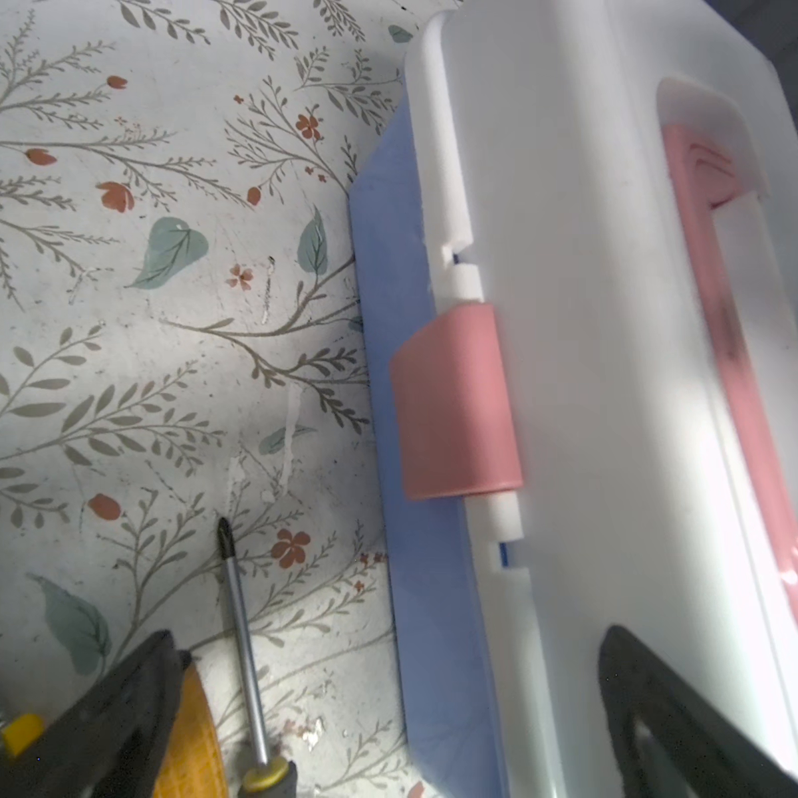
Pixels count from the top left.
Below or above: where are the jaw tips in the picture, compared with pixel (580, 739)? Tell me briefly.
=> In the picture, the jaw tips are above pixel (580, 739).
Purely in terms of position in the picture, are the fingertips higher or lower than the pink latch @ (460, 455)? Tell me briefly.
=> In the picture, the fingertips appear lower than the pink latch @ (460, 455).
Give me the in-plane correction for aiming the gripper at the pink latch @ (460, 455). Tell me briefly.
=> Jog 2 centimeters to the right and 2 centimeters up.
